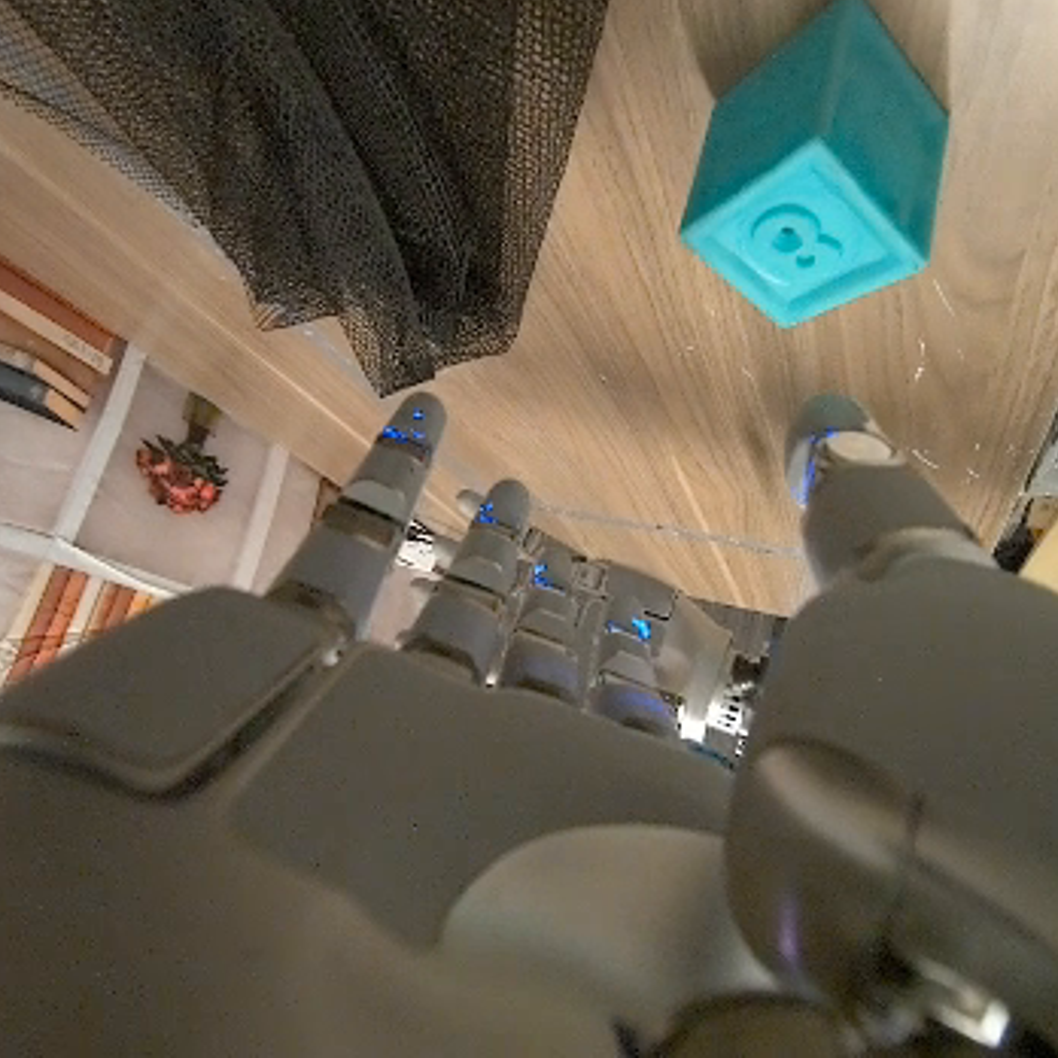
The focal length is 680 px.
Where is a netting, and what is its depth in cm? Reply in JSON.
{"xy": [332, 101], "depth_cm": 25.7}
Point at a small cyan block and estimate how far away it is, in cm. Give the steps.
Pixel: (813, 202)
Edge pixels: (740, 82), (911, 276)
Size in the image = √((911 − 740)² + (276 − 82)²) = 259 px
Actual size ≈ 7.8 cm
Distance from the camera = focal length × actual size / size in the image = 680 × 7.8 / 259 = 20.5 cm
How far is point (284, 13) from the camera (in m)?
0.23
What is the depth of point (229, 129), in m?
0.28
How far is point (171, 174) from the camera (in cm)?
32.8
